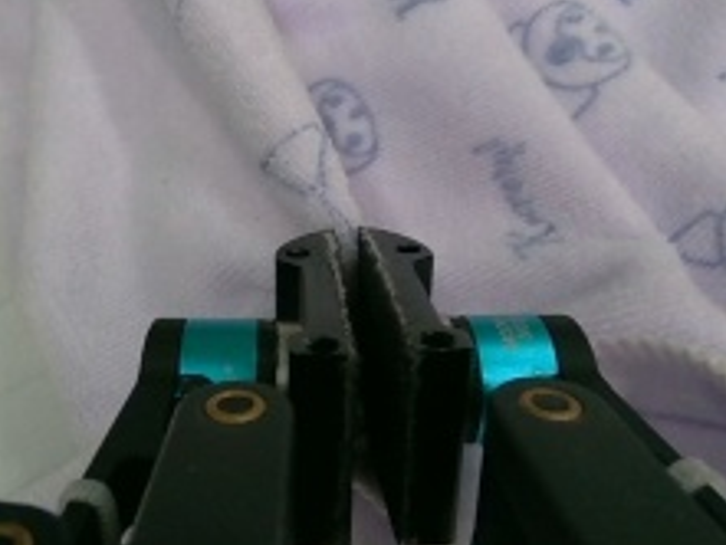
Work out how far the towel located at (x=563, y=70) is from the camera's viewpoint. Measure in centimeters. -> 15.2 centimeters
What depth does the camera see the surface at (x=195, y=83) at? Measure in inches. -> 5.3 inches
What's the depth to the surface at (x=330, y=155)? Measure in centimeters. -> 12.1 centimeters
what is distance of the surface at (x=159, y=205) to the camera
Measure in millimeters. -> 131 millimeters
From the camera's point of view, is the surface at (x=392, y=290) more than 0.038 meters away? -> yes
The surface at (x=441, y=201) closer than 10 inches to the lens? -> yes
